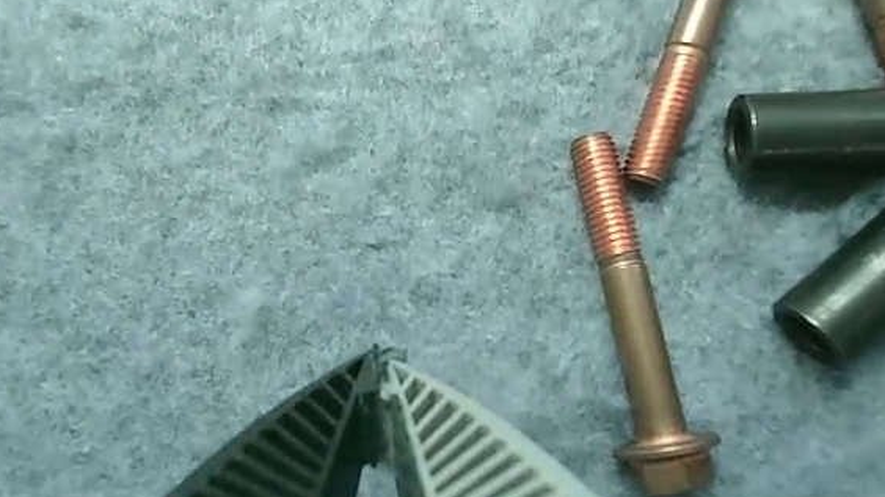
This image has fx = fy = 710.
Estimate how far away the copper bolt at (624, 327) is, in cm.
14.2
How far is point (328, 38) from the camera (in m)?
0.167
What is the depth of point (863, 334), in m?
0.135
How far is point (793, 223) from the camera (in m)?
0.151
